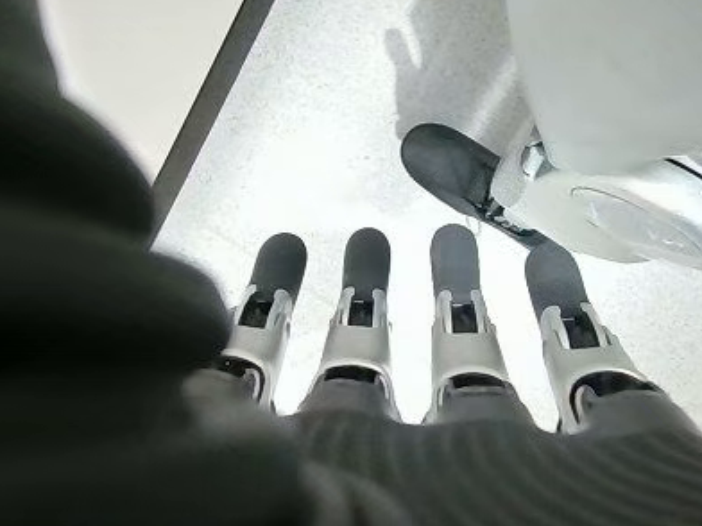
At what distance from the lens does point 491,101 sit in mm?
482

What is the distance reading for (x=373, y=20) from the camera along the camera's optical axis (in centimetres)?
49.2

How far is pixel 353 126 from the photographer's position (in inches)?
19.95

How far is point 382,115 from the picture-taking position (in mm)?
502

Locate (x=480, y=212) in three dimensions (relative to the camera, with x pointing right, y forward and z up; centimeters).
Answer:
(11.6, 46.9, 4.6)

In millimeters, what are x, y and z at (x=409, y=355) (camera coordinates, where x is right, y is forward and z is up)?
(59, 531, -93)

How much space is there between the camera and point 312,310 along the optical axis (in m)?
0.54

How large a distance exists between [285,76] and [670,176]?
1.276 feet

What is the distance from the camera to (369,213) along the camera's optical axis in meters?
0.52

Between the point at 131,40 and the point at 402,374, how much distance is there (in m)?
0.37

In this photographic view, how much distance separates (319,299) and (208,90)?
0.22 m

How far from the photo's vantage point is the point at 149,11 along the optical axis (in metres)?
0.36

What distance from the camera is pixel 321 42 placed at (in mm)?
500

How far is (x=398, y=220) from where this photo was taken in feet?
1.68

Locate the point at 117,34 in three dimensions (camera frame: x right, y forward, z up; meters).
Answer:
(-0.153, 0.351, 0.150)

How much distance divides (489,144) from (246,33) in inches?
9.64

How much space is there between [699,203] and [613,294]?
302 millimetres

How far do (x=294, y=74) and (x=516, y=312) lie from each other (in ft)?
1.03
